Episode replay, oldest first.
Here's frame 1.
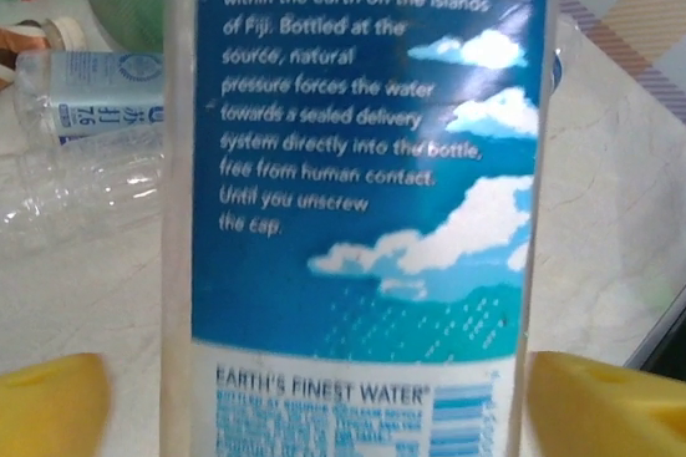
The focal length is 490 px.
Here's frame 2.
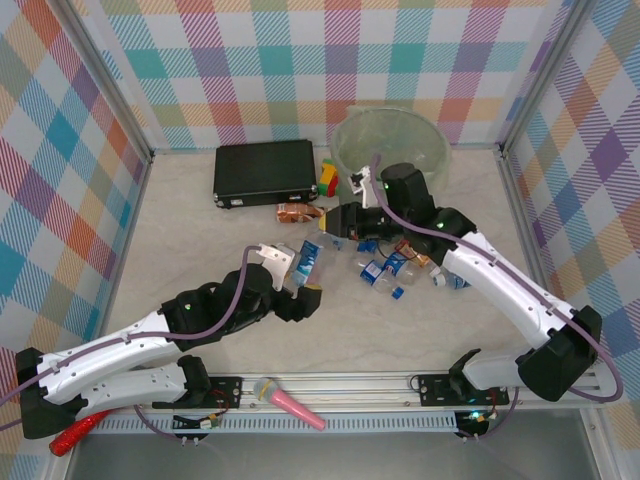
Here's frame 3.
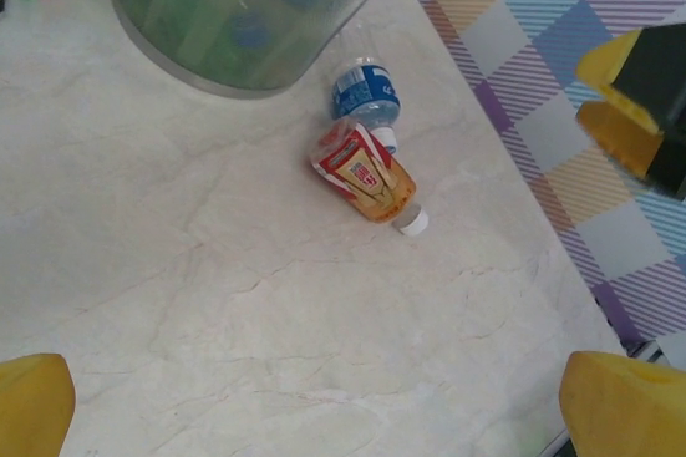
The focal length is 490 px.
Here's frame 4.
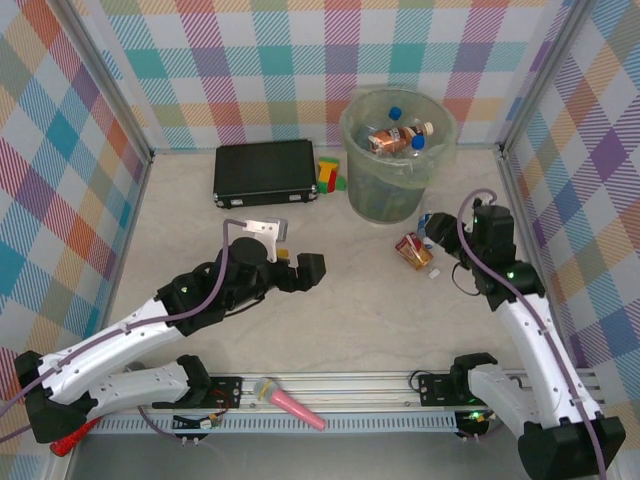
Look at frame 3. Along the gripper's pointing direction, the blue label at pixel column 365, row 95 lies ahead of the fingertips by 414 millimeters.
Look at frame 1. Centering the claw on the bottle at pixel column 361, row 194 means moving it 5 millimeters to the right and 47 millimeters up.
